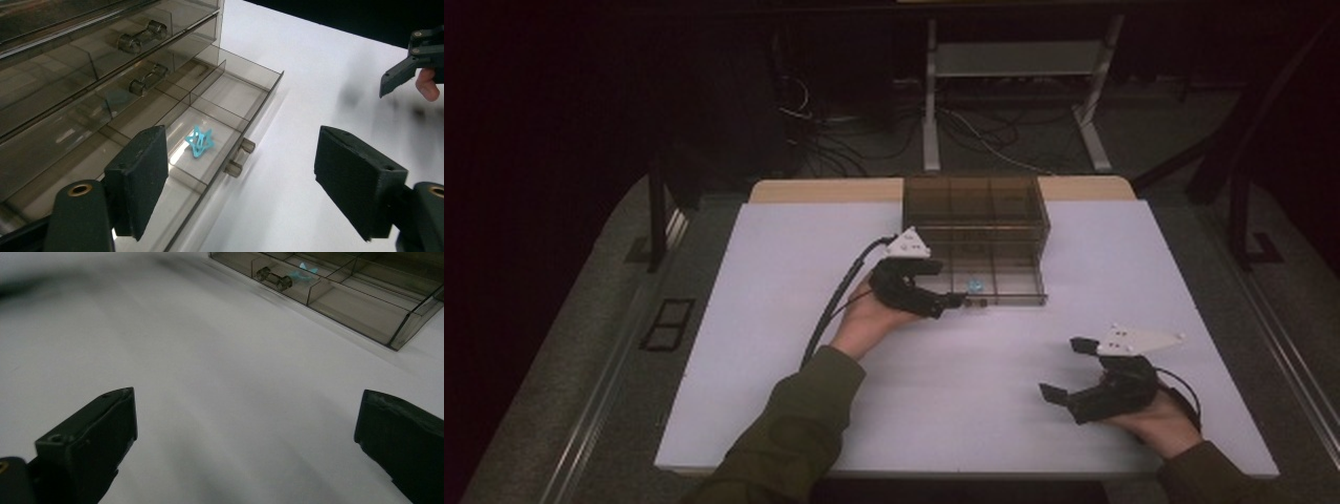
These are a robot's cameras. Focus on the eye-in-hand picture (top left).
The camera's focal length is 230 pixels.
dist the blue star at pixel [200, 141] to the pulled-out drawer at pixel [238, 112]	0.056 m.
depth gap the pulled-out drawer at pixel [238, 112] vs pixel [366, 221]	0.168 m.
viewer distance to the blue star at pixel [200, 141]	0.199 m.
pixel [84, 89] camera distance	0.129 m.
shallower of pixel [113, 197] and pixel [319, 102]	Pixel [113, 197].
camera proximity pixel [432, 179] vs pixel [413, 80]	Pixel [432, 179].
pixel [197, 73] z-depth	0.267 m.
